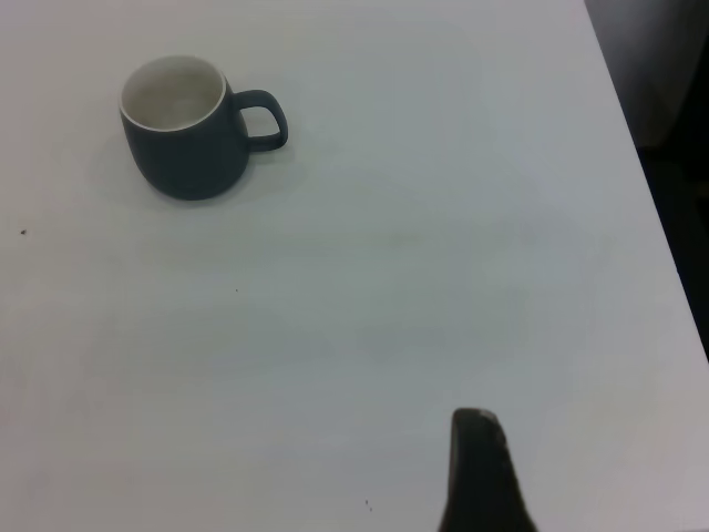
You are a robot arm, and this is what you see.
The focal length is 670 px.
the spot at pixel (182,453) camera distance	46.8cm.
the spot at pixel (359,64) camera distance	64.6cm.
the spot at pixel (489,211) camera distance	55.9cm.
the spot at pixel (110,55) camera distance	66.1cm.
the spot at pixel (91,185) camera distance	58.4cm.
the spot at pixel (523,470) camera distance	45.5cm.
